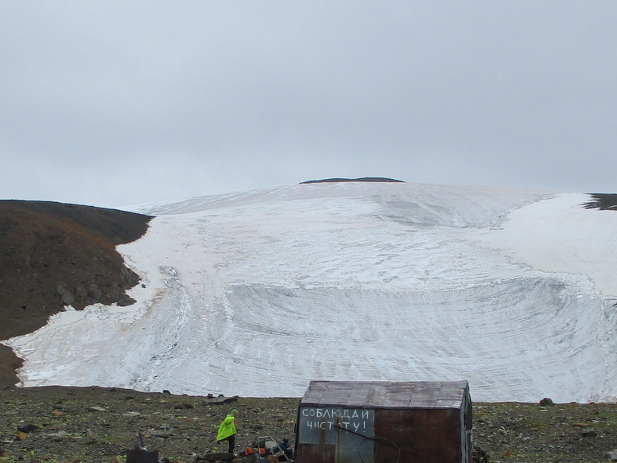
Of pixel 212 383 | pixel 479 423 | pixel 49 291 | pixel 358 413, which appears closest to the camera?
pixel 358 413

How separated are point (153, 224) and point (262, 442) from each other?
39.4 m

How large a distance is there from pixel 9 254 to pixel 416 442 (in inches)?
1185

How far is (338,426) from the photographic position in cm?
1702

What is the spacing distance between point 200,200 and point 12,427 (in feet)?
192

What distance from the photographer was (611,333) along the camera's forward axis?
36384 millimetres

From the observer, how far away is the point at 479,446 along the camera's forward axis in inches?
804

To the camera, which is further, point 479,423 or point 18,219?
point 18,219

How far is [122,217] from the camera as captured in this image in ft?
184

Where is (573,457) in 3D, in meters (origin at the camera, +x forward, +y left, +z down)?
(18.28, -5.80, 4.95)

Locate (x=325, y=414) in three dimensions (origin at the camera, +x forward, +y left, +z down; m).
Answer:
(17.17, -0.35, 3.74)

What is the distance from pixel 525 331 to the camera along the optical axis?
38.5 metres

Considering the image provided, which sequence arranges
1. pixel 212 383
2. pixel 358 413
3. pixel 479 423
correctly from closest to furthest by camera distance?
pixel 358 413, pixel 479 423, pixel 212 383

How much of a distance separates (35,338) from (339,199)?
126ft

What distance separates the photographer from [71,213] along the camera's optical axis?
2103 inches

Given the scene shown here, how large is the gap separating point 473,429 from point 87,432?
32.9 feet

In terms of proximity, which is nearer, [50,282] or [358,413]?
[358,413]

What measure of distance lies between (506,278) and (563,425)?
2382 cm

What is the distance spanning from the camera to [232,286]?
44.1 meters

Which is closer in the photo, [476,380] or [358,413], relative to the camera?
[358,413]

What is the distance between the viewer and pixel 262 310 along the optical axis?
40857mm

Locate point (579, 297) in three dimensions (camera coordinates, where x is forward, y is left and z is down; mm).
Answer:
(40969, -13006, 3196)

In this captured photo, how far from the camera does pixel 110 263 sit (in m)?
44.0
